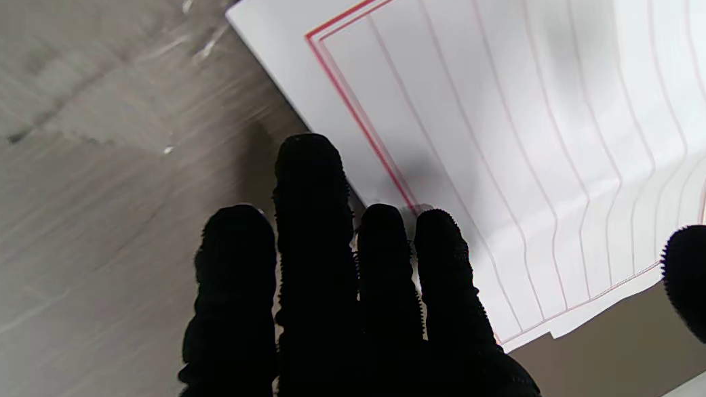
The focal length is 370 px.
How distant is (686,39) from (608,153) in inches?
2.05

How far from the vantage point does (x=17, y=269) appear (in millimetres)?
135

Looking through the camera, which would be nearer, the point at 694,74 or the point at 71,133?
the point at 71,133

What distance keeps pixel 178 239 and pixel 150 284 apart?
0.082ft

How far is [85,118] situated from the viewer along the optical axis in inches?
4.37

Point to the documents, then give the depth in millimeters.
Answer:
(554, 117), 141 millimeters

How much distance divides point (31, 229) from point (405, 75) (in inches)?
5.14

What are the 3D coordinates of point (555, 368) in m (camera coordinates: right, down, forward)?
(0.157, 0.133, 0.278)

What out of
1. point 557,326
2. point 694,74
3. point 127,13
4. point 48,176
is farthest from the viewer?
point 557,326

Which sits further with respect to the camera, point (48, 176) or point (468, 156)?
point (468, 156)

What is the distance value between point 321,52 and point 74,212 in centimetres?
9.5

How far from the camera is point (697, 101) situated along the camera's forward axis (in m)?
0.150

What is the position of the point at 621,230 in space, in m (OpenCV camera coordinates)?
(0.151, 0.018, 0.196)

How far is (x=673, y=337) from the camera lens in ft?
0.995

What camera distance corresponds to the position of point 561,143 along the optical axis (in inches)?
5.88

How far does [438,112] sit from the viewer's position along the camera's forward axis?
13.1 cm

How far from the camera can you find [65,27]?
0.097 meters

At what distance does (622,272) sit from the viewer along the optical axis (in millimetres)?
221
